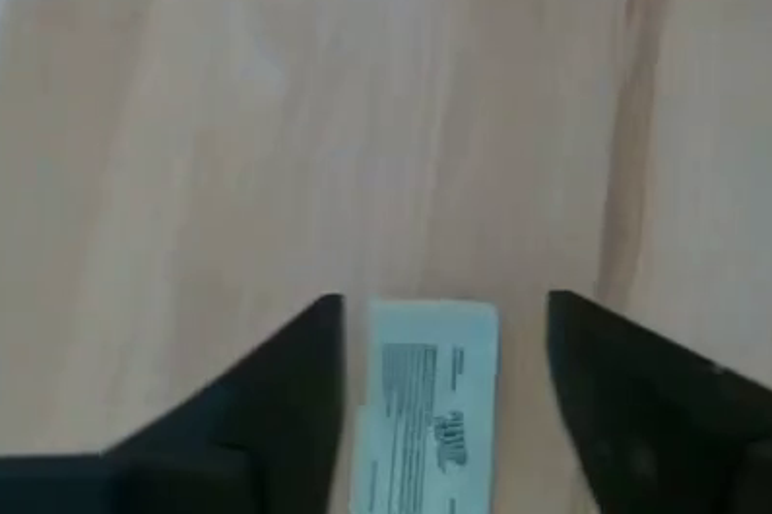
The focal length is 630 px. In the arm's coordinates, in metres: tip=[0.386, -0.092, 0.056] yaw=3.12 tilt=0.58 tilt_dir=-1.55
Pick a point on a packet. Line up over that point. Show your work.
Packet: pixel (433, 416)
Where the gripper would land: (427, 327)
Offset right in the picture ~ 0.001 m
Offset up in the picture ~ -0.023 m
Picture right, in the arm's axes = (cos(yaw), sin(yaw)) = (cos(3.12), sin(3.12)) = (-1.000, 0.022)
Picture up, in the arm's axes = (-sin(yaw), cos(yaw)) = (-0.022, -1.000)
Move = offset right * picture right + offset up * picture up = 0.001 * (-1.000, 0.022) + (-0.023) * (-0.022, -1.000) = (0.000, 0.023) m
Goal = tip + move = (0.386, -0.092) + (0.000, 0.023) = (0.386, -0.069) m
Distance to move = sqrt(0.000**2 + 0.023**2) = 0.023 m
Lined up to begin with (within 0.02 m)? 0.023 >= 0.02, so no
